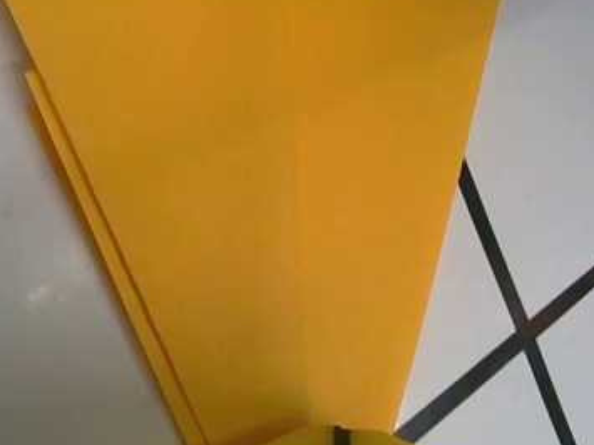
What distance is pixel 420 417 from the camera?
107 millimetres

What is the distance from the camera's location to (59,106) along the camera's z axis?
83 mm

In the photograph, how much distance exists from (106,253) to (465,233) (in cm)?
6.3

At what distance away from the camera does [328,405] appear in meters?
0.099

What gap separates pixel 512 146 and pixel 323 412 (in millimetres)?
63

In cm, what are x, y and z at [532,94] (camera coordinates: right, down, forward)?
(4.7, -2.5, 12.9)

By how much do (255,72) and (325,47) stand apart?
0.045ft

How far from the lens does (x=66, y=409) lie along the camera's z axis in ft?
0.265

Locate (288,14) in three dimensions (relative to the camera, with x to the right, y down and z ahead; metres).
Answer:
(-0.001, -0.032, 0.101)

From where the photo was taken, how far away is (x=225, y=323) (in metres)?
0.092

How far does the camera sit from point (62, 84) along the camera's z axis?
8.3 cm

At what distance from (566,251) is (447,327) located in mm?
36

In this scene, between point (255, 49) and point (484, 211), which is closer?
point (255, 49)

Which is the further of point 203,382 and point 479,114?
point 479,114

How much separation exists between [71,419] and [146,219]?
0.085ft

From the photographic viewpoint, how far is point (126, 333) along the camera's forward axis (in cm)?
8.5

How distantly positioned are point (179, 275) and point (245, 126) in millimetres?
23

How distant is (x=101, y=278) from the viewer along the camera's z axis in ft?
0.277

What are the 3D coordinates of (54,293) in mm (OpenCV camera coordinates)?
(-29, 9, 81)

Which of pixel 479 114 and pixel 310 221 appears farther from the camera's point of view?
pixel 479 114

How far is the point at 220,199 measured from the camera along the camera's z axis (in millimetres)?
93
